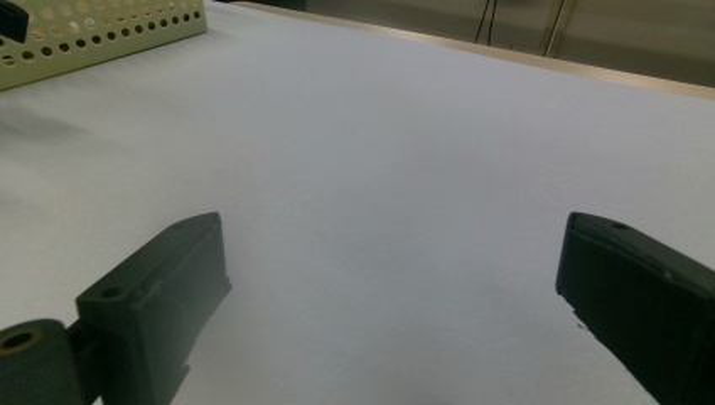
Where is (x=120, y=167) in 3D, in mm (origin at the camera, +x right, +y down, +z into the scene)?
(-155, -22, 239)

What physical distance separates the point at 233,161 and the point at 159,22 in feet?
0.897

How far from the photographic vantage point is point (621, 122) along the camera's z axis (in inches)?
11.20

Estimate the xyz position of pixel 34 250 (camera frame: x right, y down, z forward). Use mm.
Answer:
(-164, 25, 186)

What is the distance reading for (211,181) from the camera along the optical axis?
22.9cm

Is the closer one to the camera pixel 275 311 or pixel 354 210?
pixel 275 311

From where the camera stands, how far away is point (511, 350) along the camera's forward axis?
0.146 m

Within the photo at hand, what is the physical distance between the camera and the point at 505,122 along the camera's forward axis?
0.285 m

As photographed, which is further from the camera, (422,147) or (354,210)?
(422,147)

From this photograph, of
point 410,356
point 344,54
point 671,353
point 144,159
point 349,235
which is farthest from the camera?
point 344,54

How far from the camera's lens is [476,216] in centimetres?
20.5

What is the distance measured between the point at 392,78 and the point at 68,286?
0.290 meters

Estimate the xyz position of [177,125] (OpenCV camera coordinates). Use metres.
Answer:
(-0.137, -0.059, 0.280)

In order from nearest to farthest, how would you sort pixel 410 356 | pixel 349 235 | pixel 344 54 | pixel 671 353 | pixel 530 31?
pixel 671 353 < pixel 410 356 < pixel 349 235 < pixel 344 54 < pixel 530 31

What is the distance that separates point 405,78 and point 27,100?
331mm

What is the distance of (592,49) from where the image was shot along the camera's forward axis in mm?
1242

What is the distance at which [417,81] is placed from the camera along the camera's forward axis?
0.340 metres

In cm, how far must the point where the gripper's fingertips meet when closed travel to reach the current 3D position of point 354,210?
9.7

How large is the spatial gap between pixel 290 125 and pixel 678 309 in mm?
253

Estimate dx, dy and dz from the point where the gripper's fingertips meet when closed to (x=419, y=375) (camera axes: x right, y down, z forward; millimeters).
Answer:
(15, 59, 27)

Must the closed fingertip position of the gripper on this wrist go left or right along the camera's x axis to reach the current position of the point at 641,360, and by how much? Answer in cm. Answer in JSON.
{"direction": "right", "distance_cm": 4.9}

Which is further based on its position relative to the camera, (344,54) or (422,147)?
(344,54)

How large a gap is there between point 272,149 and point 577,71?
14.53 inches

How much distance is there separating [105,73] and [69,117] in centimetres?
9.2

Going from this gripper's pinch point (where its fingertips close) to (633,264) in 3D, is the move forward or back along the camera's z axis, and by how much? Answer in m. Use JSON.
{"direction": "back", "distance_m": 0.039}

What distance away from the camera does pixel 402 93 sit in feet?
1.056

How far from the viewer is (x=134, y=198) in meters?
0.216
